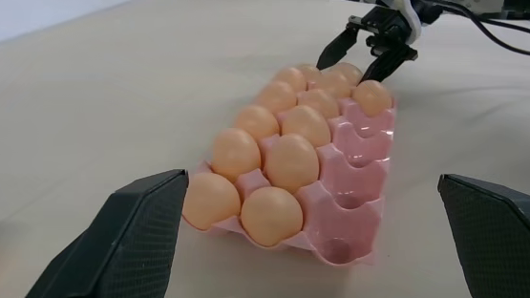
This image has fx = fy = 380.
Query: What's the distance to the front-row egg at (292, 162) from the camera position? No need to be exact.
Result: 0.26 metres.
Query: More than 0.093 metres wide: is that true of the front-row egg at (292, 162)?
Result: No.
